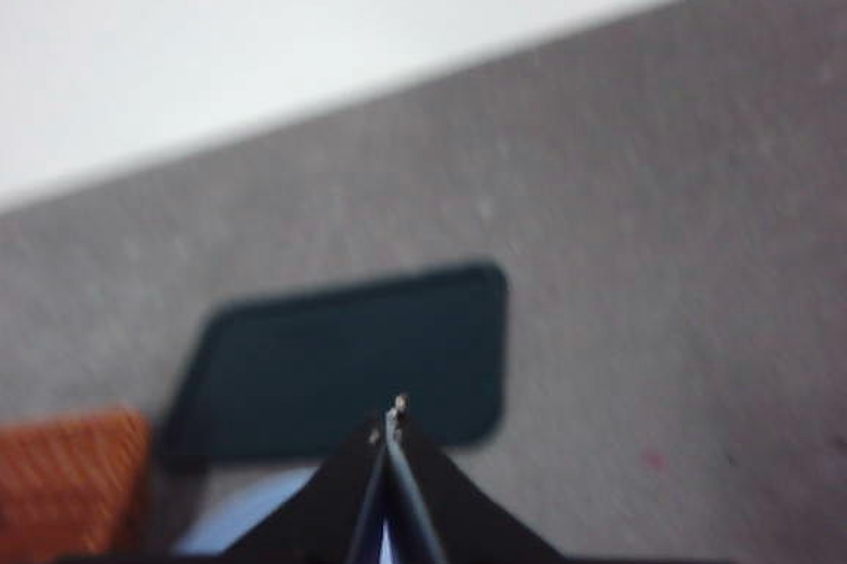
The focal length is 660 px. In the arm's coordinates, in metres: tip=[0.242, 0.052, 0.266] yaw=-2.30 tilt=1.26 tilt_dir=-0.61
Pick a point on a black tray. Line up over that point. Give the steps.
Black tray: at (348, 354)
Going straight down, the gripper lands: below the image
Offset right in the image: about -0.113 m
Offset up in the image: about 0.276 m
Image right, in the arm's axes = (cos(yaw), sin(yaw)) = (cos(-2.30), sin(-2.30)) = (-0.666, -0.746)
Image up, in the arm's axes = (-sin(yaw), cos(yaw)) = (0.746, -0.666)
Move = offset right * image right + offset up * image up = -0.113 * (-0.666, -0.746) + 0.276 * (0.746, -0.666) = (0.281, -0.100) m
Goal = tip + move = (0.242, 0.052) + (0.281, -0.100) = (0.523, -0.048) m
Length of the move = sqrt(0.281^2 + (-0.100)^2) = 0.298 m
Already lined up (within 0.02 m)? 0.298 >= 0.02, so no
